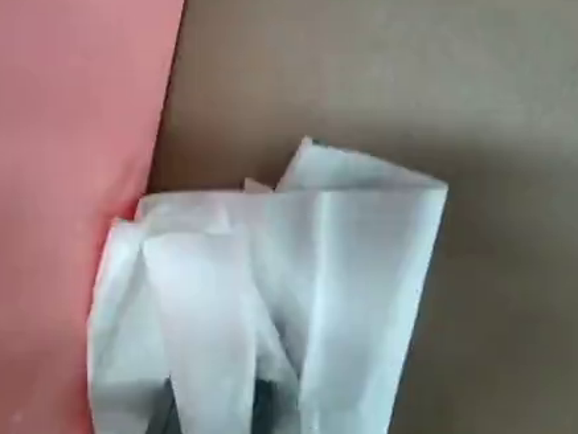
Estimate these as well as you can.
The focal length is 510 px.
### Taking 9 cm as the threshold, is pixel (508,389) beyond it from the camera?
Yep.

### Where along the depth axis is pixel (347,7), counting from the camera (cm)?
Around 15 cm.

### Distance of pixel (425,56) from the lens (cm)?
Around 14 cm.

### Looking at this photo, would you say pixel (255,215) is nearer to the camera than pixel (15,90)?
Nope.

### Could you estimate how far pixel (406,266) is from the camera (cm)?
Around 15 cm.

